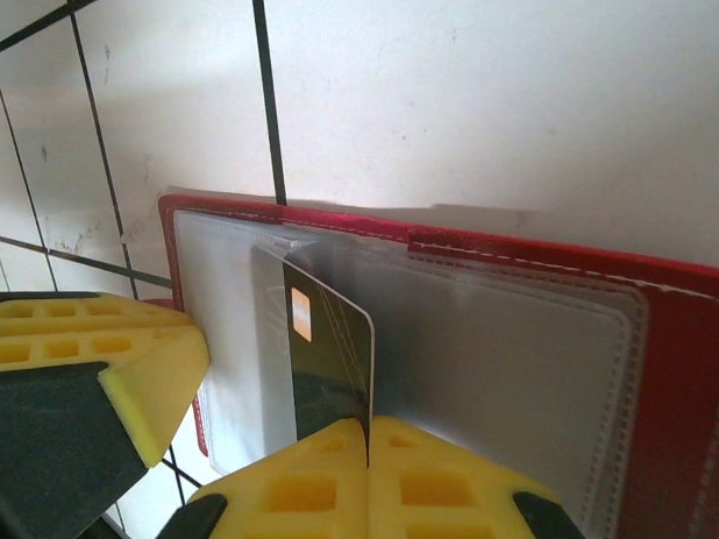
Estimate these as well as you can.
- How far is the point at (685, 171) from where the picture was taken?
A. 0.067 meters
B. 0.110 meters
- A
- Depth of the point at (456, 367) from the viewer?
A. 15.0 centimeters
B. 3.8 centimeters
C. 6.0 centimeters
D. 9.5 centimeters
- D
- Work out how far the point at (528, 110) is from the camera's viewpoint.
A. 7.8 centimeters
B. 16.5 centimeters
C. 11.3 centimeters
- A
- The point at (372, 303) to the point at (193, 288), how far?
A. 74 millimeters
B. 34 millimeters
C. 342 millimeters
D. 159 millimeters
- A
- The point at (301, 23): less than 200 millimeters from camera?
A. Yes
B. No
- A
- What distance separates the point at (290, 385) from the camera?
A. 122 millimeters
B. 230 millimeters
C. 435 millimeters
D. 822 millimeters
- A
